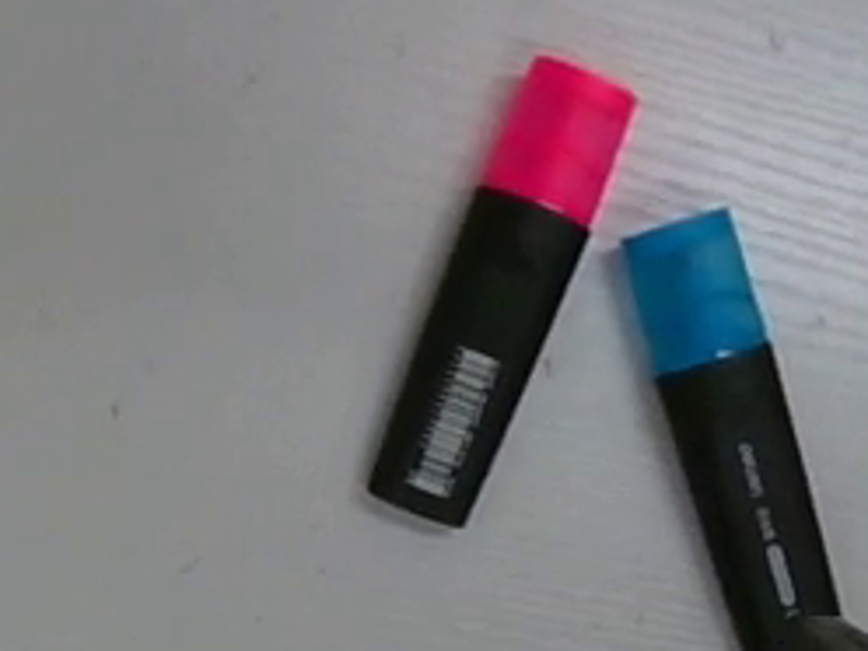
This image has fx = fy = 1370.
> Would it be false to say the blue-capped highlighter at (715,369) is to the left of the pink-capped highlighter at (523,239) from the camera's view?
yes
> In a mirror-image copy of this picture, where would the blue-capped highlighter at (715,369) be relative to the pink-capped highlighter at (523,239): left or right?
left
